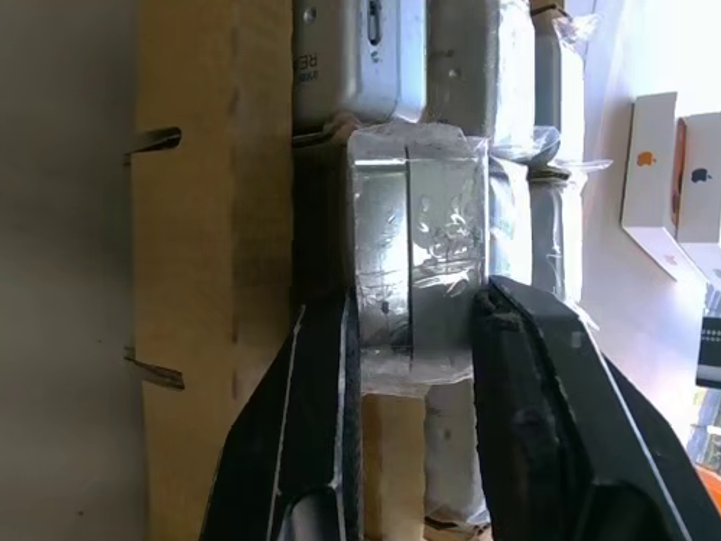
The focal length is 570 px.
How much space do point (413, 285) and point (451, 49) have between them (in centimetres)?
7.2

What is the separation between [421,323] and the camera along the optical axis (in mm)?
95

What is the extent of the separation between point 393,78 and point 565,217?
84 mm

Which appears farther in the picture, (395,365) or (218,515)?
(395,365)

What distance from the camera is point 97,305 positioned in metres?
0.11

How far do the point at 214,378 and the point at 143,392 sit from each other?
0.03 metres

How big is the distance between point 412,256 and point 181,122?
4.9cm

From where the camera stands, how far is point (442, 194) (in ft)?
0.31

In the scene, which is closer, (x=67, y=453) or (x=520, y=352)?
(x=520, y=352)

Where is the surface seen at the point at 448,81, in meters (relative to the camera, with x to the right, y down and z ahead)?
(0.021, -0.046, 0.139)

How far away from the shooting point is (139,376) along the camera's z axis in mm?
119

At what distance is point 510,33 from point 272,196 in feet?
0.25

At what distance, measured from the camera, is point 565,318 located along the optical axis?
0.08 meters

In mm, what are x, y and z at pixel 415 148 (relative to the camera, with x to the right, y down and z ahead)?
(9, -20, 94)

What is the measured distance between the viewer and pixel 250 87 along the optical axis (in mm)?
99

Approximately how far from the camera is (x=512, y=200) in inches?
5.51

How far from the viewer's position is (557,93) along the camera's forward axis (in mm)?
163

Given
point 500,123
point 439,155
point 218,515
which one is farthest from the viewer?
point 500,123

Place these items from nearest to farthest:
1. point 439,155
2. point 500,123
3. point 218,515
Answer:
point 218,515 < point 439,155 < point 500,123

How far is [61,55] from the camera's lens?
0.10 m

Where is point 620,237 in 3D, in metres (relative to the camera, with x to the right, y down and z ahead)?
(0.156, -0.019, 0.342)

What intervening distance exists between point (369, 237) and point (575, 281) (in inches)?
4.04

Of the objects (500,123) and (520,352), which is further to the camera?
(500,123)
